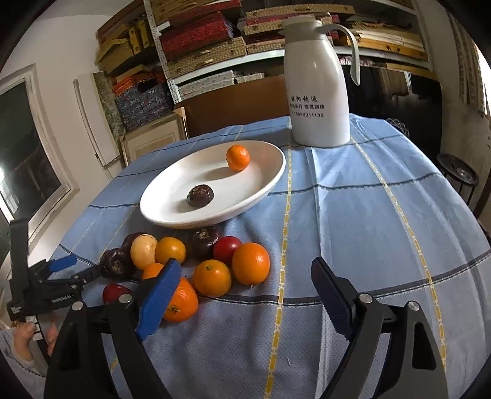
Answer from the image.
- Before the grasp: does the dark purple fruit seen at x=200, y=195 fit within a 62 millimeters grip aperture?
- Yes.
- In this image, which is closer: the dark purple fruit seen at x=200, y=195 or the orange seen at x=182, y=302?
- The orange.
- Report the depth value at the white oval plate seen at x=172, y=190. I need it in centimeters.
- 35.0 centimeters.
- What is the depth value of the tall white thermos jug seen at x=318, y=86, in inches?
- 11.3 inches.
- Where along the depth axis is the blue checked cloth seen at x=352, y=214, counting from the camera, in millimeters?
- 207 millimeters.
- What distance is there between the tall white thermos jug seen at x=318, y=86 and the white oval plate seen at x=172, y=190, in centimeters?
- 35.0 centimeters.
